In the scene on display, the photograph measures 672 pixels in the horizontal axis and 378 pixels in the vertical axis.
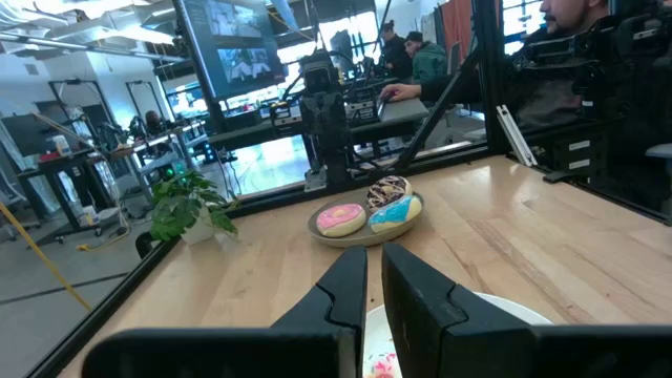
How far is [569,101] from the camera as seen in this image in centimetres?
74.7

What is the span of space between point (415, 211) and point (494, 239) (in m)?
0.111

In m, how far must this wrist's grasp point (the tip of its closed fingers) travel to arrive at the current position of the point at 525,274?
0.320

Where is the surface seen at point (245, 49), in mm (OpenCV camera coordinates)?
(-348, -532, 1259)

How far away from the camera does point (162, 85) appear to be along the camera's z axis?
13.769 feet

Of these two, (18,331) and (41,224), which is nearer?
(18,331)

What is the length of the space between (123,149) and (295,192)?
3371 mm

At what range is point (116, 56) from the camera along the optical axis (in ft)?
13.483

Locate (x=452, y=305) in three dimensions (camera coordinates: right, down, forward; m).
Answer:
(0.022, 0.021, 0.064)

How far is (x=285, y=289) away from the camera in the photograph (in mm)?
455

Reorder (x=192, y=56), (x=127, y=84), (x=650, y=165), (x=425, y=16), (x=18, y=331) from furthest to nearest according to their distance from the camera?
(x=127, y=84), (x=425, y=16), (x=18, y=331), (x=192, y=56), (x=650, y=165)

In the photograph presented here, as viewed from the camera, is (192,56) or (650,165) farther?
(192,56)

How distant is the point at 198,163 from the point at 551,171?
4.129 meters

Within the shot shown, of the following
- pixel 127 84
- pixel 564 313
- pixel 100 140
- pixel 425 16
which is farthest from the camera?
pixel 127 84

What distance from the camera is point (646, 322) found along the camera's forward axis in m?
0.269

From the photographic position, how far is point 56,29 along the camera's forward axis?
368.2 cm

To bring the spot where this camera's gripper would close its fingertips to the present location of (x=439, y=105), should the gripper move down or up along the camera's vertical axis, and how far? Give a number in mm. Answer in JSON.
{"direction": "up", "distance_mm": 208}

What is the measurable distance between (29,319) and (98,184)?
1607 millimetres

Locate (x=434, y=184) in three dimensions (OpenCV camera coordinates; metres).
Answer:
(0.186, -0.017, 0.664)

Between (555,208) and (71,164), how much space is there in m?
4.001

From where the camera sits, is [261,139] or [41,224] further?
[41,224]

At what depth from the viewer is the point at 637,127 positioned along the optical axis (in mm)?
677

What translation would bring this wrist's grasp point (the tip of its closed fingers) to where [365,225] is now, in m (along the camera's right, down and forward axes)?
(0.033, 0.032, 0.427)

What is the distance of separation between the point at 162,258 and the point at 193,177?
0.165 meters

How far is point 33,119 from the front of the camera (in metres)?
3.328

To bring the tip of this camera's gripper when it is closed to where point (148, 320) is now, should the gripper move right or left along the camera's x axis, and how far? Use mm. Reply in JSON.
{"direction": "left", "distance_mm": 270}

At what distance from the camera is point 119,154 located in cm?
337.7
